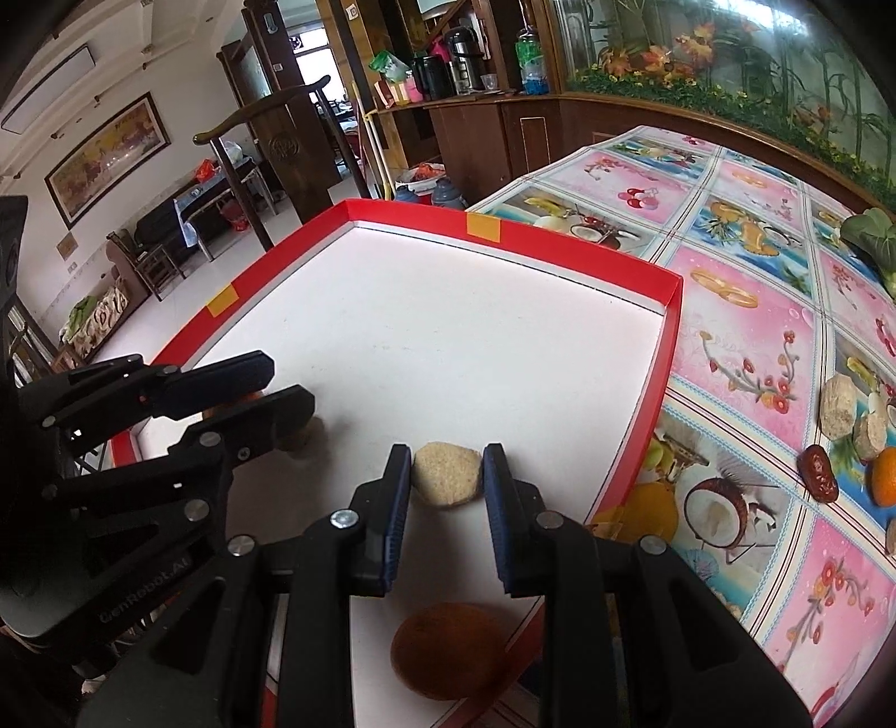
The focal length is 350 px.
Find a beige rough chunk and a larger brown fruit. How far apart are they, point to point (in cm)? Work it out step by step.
Beige rough chunk: pixel (446, 473), depth ≈ 11.3 cm
Larger brown fruit: pixel (448, 649), depth ≈ 7.0 cm
Difference across the image ≈ 4.0 cm
Depth difference = 11.3 - 7.0 = 4.3 cm
Straight-line distance = √(difference across the image² + depth difference²) = √(4.0² + 4.3²) = 5.9 cm
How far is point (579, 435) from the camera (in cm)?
13.0
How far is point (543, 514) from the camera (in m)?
0.08
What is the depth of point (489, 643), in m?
0.07
